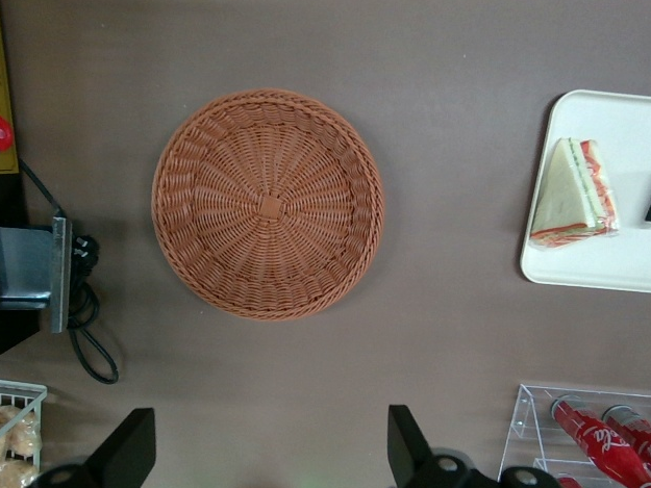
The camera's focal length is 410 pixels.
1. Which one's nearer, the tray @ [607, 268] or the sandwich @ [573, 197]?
the sandwich
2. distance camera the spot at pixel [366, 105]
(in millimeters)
533 millimeters
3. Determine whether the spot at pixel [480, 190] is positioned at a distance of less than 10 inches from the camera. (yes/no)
no
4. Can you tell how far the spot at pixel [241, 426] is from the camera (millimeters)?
635 millimeters
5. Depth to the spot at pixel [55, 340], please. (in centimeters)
60.3 centimeters
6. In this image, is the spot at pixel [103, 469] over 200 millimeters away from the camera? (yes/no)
no
